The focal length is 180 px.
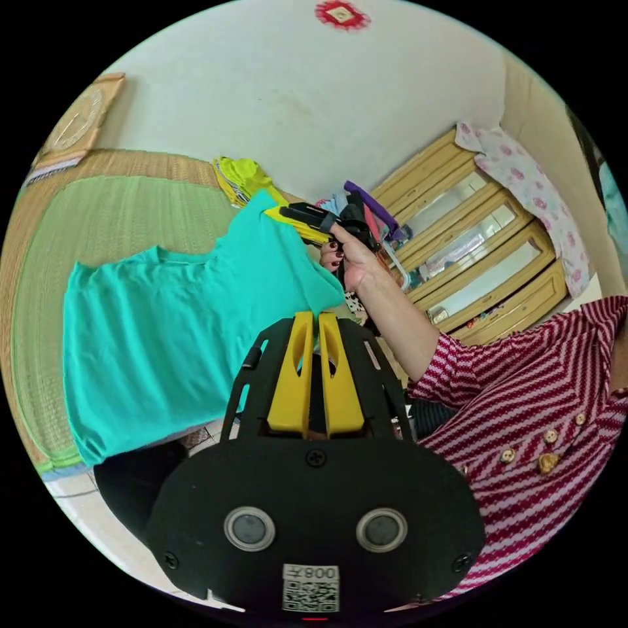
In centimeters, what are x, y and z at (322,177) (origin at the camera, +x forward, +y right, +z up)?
(102.7, 3.9, 96.3)

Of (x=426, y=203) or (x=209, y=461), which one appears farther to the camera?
(x=426, y=203)

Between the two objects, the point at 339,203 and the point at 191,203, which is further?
the point at 339,203

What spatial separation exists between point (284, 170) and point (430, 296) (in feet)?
4.53

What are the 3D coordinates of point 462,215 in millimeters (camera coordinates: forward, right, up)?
(1026, 1134, 814)

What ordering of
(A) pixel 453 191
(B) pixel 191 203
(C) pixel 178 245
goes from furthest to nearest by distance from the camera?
(A) pixel 453 191, (B) pixel 191 203, (C) pixel 178 245

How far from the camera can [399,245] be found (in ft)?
4.51

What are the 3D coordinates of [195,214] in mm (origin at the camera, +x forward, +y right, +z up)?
(419, -360, 309)

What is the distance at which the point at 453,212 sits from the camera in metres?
1.06

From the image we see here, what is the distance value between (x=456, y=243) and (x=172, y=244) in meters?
1.70

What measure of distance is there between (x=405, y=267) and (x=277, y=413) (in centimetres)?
156.5

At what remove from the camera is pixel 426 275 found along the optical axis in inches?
52.10

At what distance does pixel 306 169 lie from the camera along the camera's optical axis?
2.986 feet

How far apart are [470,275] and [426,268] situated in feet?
1.20

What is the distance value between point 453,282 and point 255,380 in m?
1.60

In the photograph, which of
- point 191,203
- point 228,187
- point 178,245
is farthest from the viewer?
point 228,187

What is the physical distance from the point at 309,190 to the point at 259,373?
136.4 cm

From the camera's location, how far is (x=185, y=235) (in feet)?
1.21

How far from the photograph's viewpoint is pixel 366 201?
108.5cm

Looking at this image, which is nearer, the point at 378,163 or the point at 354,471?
the point at 354,471

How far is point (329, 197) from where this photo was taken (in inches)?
47.62

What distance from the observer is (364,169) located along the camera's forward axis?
3.646 ft

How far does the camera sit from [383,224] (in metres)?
1.11
